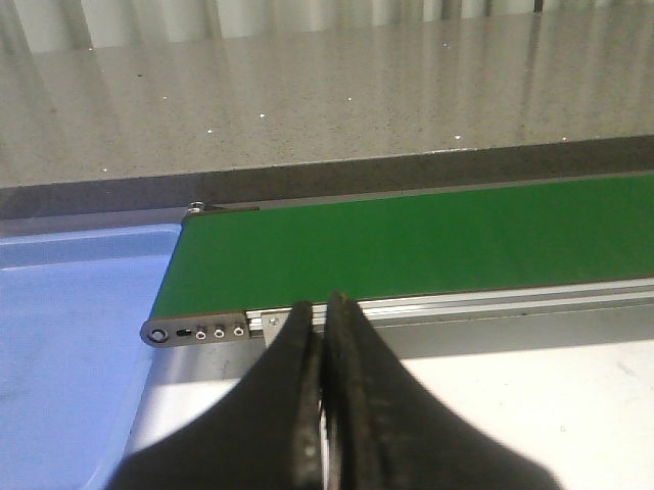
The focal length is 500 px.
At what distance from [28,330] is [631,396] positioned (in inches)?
20.69

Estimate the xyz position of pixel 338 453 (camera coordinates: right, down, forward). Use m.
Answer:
(0.002, 0.041, 0.090)

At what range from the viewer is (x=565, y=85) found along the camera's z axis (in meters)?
0.680

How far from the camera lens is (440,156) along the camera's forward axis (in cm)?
54.1

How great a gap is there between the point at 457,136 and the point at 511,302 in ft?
0.786

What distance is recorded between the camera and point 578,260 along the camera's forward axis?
0.404 metres

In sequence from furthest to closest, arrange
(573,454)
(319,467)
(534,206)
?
1. (534,206)
2. (573,454)
3. (319,467)

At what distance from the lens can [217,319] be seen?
382 mm

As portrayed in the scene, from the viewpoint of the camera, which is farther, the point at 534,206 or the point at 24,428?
the point at 534,206

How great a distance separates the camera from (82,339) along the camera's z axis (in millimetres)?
469

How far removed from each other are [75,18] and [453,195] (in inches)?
37.96

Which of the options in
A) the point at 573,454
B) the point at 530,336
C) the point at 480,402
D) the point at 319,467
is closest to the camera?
the point at 319,467

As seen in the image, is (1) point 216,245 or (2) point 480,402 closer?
(2) point 480,402

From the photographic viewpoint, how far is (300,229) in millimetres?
475

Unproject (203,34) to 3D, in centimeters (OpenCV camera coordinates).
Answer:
(-27.2, -41.3, 110.6)

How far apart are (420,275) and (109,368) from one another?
0.278m

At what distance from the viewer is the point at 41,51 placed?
110.1 centimetres

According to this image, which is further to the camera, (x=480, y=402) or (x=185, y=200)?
(x=185, y=200)

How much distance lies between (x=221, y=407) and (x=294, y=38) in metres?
1.069

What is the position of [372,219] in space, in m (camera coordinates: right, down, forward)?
(0.043, -0.002, 0.478)

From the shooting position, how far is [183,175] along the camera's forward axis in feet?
1.782

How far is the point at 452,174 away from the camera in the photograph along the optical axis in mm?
552

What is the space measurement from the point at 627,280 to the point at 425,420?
0.379 meters
